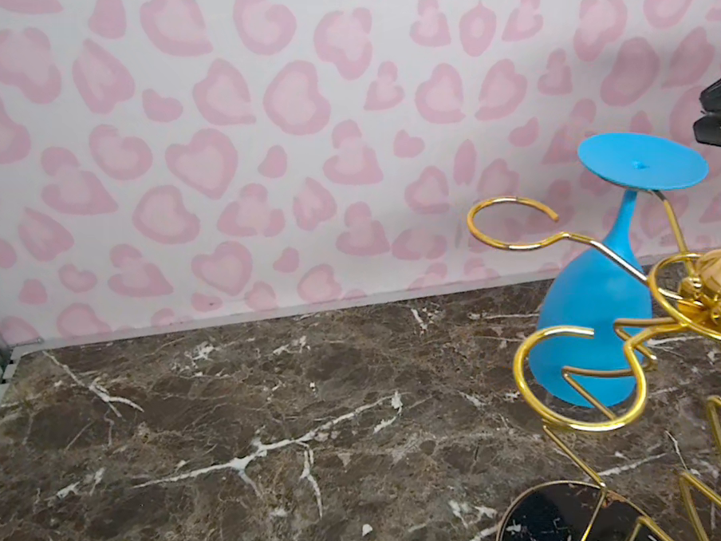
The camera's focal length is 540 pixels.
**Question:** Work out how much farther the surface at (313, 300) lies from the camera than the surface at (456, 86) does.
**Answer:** About 4.8 inches.

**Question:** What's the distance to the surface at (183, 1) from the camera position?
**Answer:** About 20.7 inches.

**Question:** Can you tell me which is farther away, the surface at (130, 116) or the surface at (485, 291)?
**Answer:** The surface at (485, 291).

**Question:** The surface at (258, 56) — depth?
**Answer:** About 22.1 inches.

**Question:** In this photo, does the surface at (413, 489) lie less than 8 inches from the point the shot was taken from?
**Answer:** No.

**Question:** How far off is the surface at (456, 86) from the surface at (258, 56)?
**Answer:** About 8.5 inches.

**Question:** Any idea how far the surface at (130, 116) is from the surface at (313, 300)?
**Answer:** About 11.7 inches.

